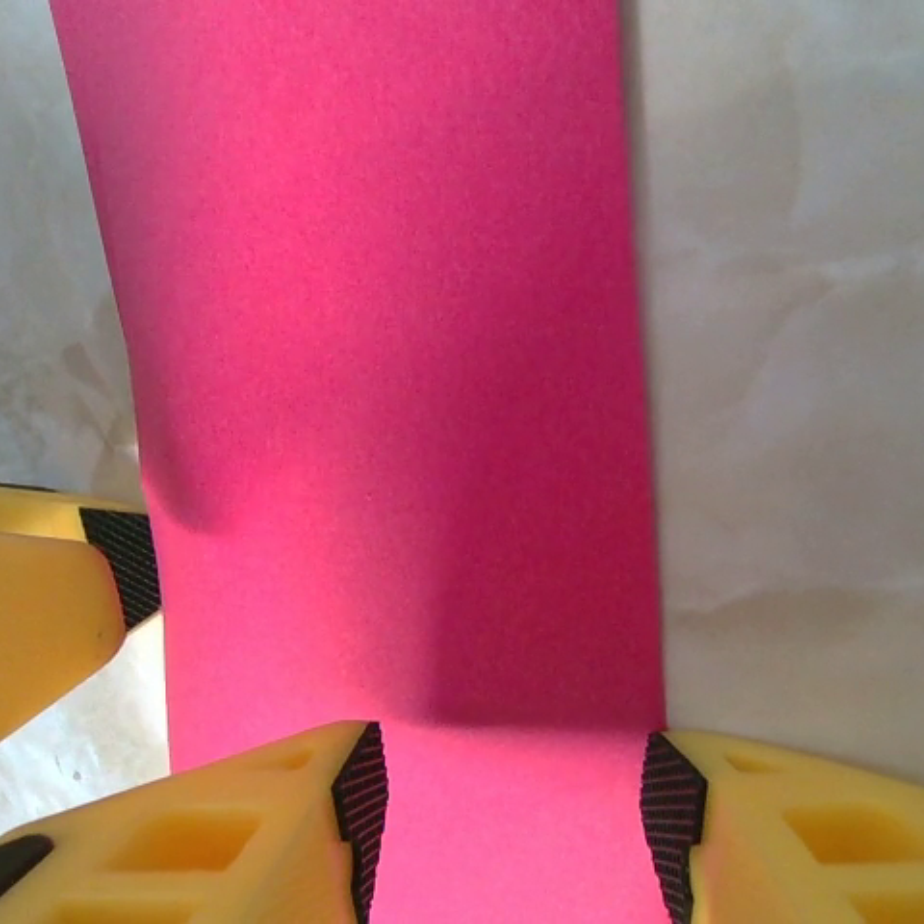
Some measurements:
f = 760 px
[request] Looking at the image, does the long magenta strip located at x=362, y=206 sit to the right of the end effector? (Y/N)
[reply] N.
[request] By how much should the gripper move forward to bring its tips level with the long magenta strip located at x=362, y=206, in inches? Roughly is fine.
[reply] 1
